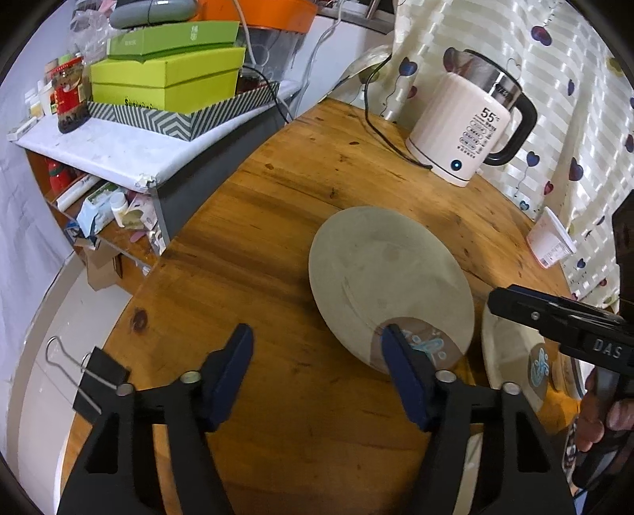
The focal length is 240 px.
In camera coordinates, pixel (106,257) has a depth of 582 millimetres.
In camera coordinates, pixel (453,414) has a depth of 54 millimetres.
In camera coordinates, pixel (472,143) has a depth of 294 millimetres.
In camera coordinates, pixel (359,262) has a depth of 180 millimetres.
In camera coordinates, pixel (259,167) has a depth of 230 millimetres.
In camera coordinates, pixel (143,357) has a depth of 112 millimetres.
